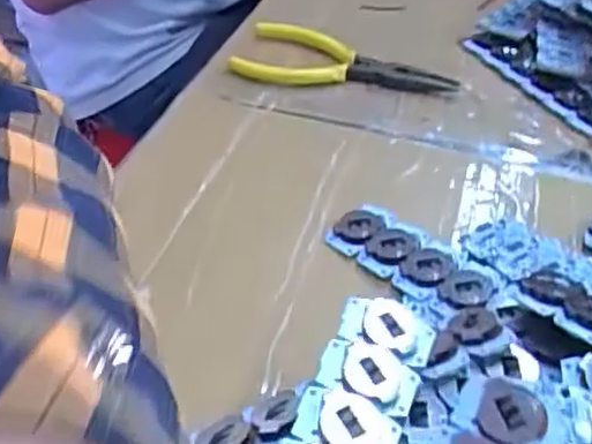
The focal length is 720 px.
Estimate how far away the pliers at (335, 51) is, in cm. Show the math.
Edges: (227, 63), (460, 83)
Real size parallel to the image plane ≈ 13.4 cm
Size in pixels = sqrt((460 - 227)^2 + (83 - 63)^2) = 234 px
Distance = focal length * real size / size in pixels = 720 * 13.4 / 234 = 41.2 cm
